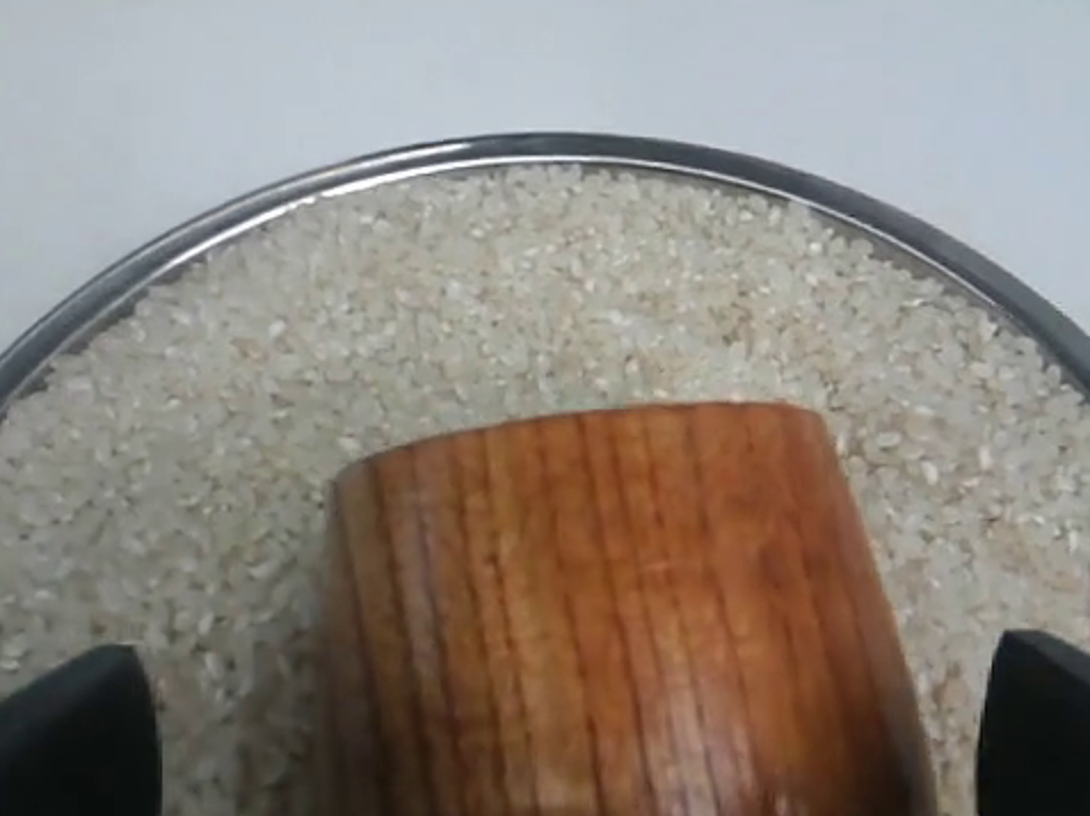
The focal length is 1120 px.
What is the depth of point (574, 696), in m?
0.11
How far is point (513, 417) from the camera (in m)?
0.20
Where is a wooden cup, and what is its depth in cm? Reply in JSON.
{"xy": [622, 702], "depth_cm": 10.8}
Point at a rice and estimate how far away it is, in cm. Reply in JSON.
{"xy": [510, 314], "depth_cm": 20.8}
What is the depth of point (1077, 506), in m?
0.19
